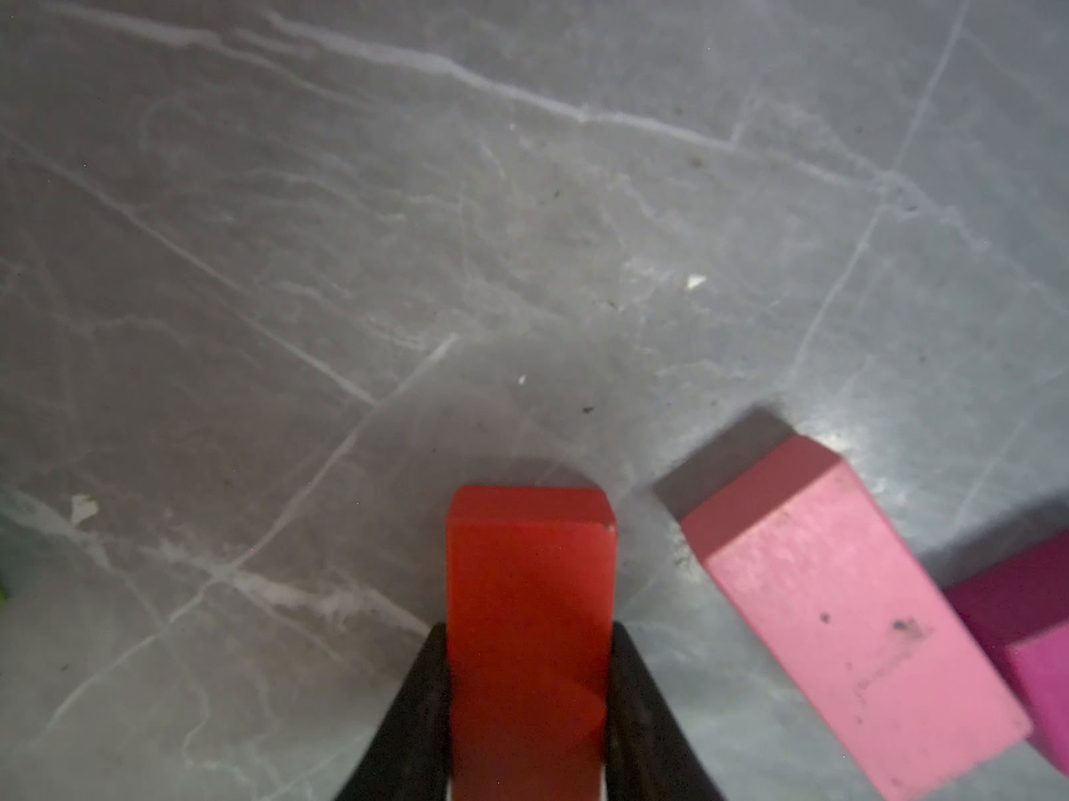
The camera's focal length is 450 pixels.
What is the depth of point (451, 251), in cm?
8.4
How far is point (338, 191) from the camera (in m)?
0.084
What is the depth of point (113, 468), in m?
0.097
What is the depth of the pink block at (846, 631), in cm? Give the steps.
True size ≈ 2.8 cm
Edge pixels: (790, 674), (925, 573)
Size in the image = √((925 - 790)² + (674 - 573)²) = 169 px
Distance = focal length · true size / size in the image = 450 · 2.8 / 169 = 7.5 cm
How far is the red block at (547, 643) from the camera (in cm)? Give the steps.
True size ≈ 2.9 cm
Edge pixels: (447, 643), (610, 643)
Size in the image = 610 - 447 = 163 px
Distance = focal length · true size / size in the image = 450 · 2.9 / 163 = 8.0 cm
